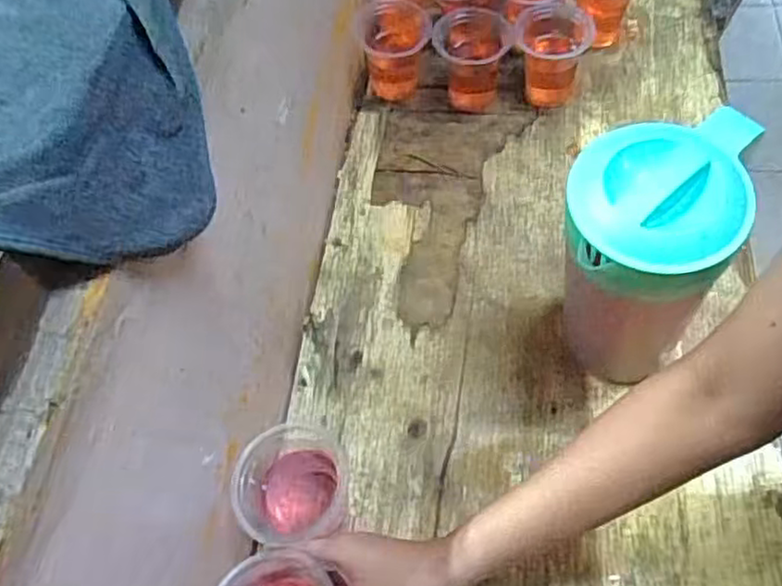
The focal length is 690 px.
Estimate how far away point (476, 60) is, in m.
0.77
